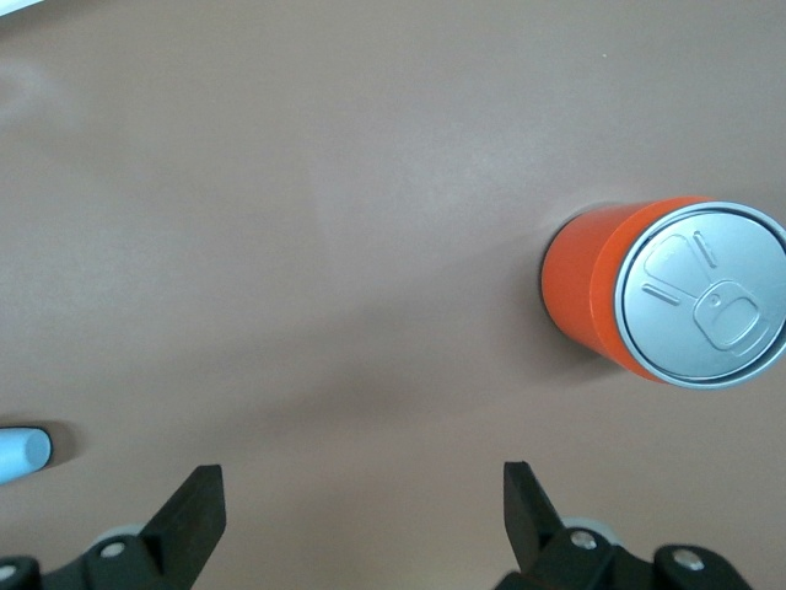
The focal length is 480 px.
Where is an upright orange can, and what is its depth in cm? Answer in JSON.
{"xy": [669, 295], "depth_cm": 41.3}
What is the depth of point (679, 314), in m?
0.415
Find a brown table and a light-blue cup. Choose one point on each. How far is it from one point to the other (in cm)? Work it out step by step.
Brown table: at (307, 220), depth ≈ 60.6 cm
Light-blue cup: at (22, 455), depth ≈ 60.3 cm
Gap in the image plane ≈ 47.3 cm
Depth gap = 60.6 - 60.3 = 0.3 cm
Total distance = √(gap in the image plane² + depth gap²) = √(47.3² + 0.3²) = 47.3 cm
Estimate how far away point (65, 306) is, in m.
0.629
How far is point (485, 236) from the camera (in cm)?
60.4
